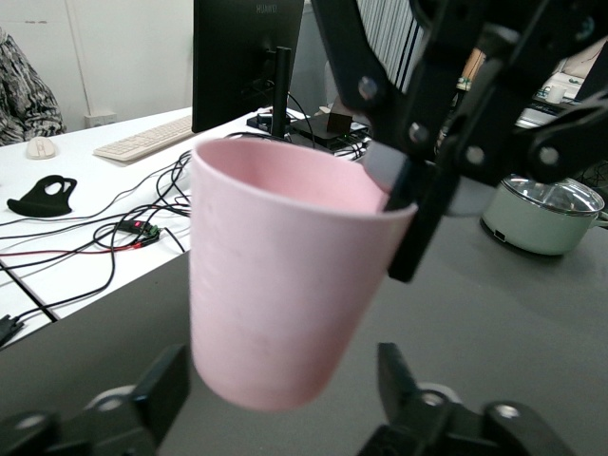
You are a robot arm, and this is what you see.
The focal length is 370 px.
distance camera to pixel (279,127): 43 in
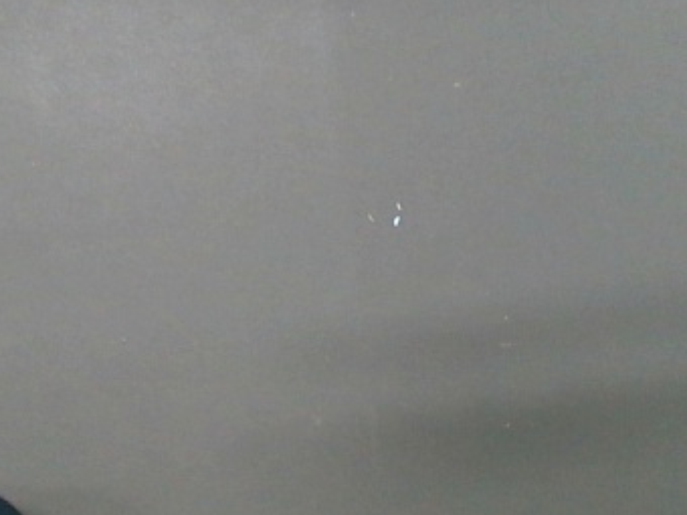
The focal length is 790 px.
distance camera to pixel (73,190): 22 in
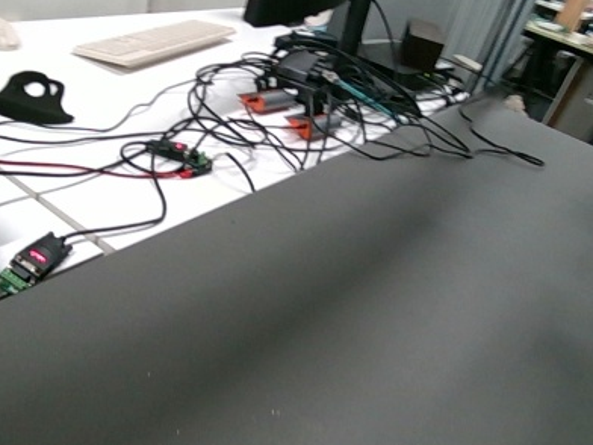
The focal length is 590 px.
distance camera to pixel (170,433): 17 in
